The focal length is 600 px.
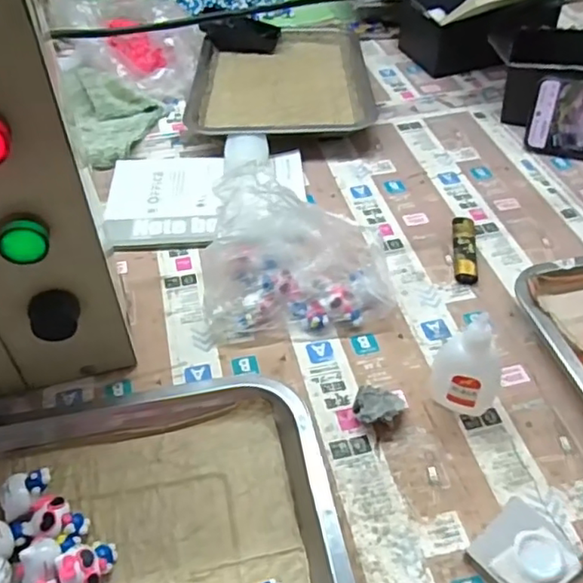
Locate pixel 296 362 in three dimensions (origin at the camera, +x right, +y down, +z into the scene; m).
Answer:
(0.004, 0.054, 0.463)

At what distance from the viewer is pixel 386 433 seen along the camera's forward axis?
0.42 meters

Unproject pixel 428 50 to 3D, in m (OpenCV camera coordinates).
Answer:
(0.172, -0.303, 0.757)

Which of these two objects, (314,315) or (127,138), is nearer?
(314,315)

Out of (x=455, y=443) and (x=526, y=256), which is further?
(x=526, y=256)

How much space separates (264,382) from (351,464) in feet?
0.27

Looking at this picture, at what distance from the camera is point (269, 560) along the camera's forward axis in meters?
0.35

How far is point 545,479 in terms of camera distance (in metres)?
0.40

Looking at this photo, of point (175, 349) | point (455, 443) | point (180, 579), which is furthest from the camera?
point (175, 349)

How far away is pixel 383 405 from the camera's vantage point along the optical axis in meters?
0.42

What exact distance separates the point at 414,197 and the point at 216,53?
36.7 cm

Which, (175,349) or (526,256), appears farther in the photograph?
(526,256)

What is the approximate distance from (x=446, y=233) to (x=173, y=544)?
35.9cm

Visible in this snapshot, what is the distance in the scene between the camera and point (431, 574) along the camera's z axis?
1.160ft

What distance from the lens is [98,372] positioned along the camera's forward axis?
455mm

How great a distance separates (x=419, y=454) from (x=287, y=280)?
173mm

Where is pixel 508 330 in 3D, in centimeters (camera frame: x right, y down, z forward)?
(17.4, 3.1, 48.7)

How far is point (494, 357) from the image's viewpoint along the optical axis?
0.41 m

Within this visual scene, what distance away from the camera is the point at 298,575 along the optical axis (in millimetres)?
349

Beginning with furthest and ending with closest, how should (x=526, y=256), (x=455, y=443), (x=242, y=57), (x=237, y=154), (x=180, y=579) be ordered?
1. (x=242, y=57)
2. (x=237, y=154)
3. (x=526, y=256)
4. (x=455, y=443)
5. (x=180, y=579)

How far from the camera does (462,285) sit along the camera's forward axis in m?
0.52

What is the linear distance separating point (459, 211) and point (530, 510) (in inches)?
11.85

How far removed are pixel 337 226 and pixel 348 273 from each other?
4.7 cm
